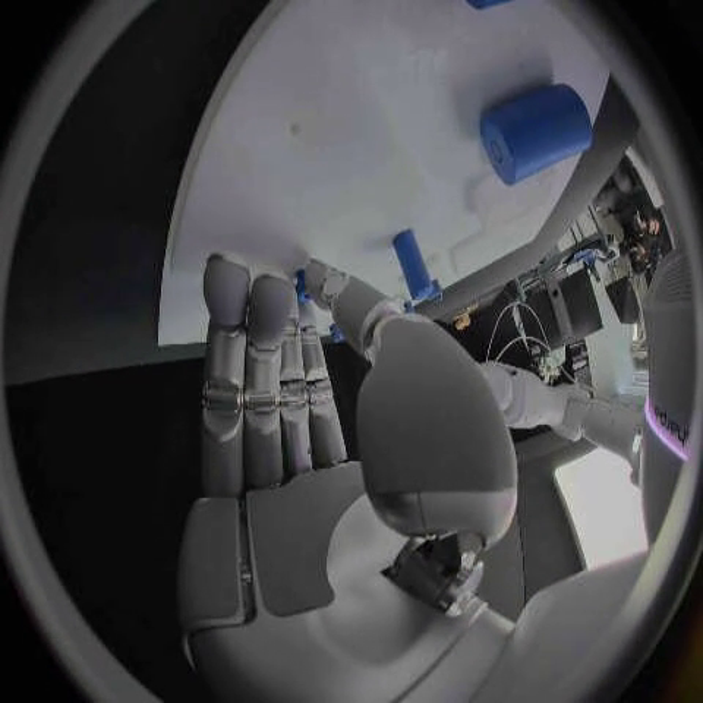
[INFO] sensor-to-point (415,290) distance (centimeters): 12.0
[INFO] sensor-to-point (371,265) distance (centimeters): 16.9
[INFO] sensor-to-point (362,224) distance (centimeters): 11.4
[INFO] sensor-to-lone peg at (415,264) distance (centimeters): 11.9
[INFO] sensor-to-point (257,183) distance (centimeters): 6.3
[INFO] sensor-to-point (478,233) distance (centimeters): 17.1
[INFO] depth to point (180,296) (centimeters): 9.9
